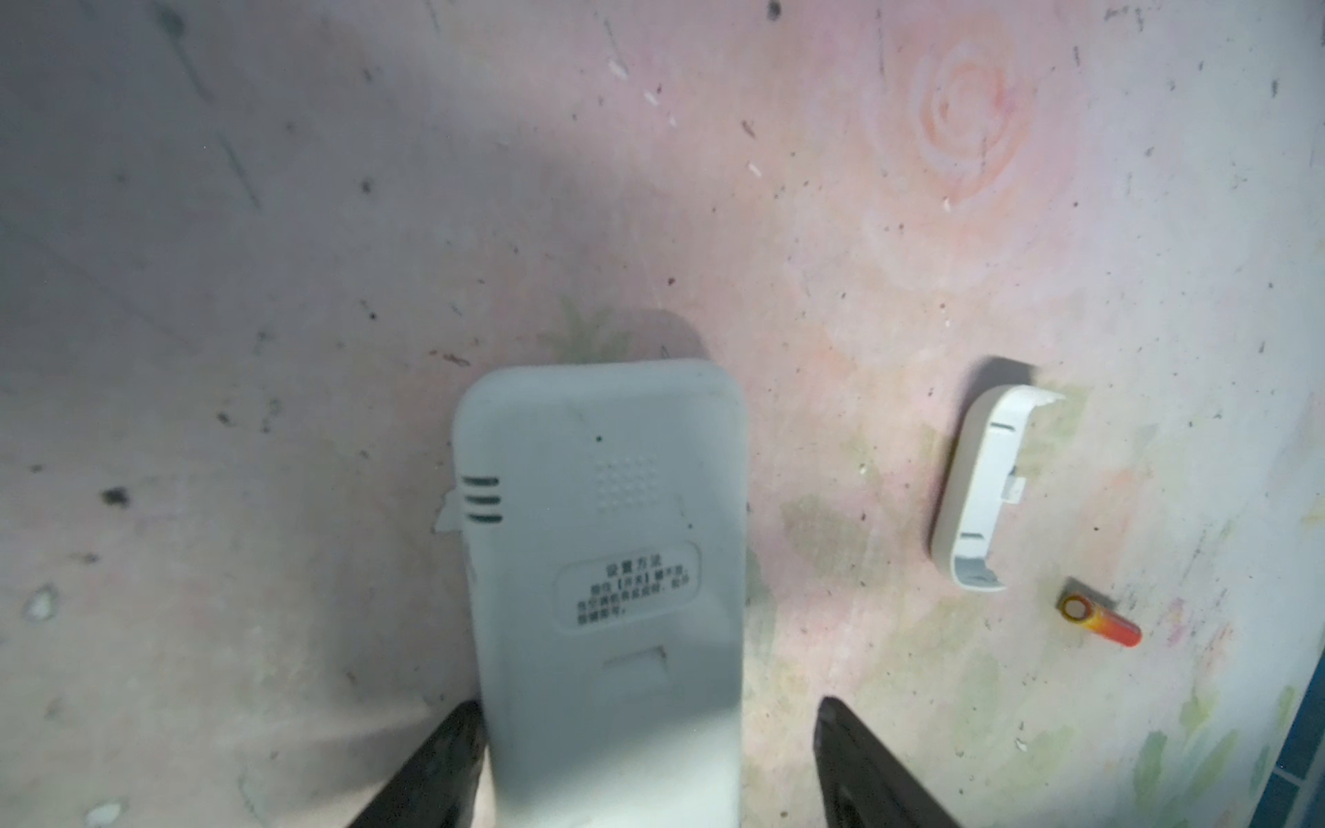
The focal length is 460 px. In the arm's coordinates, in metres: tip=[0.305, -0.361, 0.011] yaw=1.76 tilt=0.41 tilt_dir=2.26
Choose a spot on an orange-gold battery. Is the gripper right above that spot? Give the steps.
Orange-gold battery: at (1078, 608)
Going straight down, the gripper lands at: (640, 722)
Gap right in the picture ≈ 0.173 m
Gap up in the picture ≈ -0.022 m, ignoring height (the point only appears above the landing spot because of the viewpoint)
Picture right, in the arm's axes = (cos(yaw), sin(yaw)) = (cos(1.76), sin(1.76)) = (-0.188, 0.982)
Picture up, in the arm's axes = (-sin(yaw), cos(yaw)) = (-0.982, -0.188)
Move = gap right * picture right + gap up * picture up = 0.173 * (-0.188, 0.982) + (-0.022) * (-0.982, -0.188) = (-0.011, 0.174) m
New position = tip + move = (0.305, -0.361) + (-0.011, 0.174) = (0.294, -0.187) m
Distance to move = sqrt((-0.011)^2 + 0.174^2) = 0.174 m
Lined up (within 0.02 m)? 0.174 >= 0.02, so no
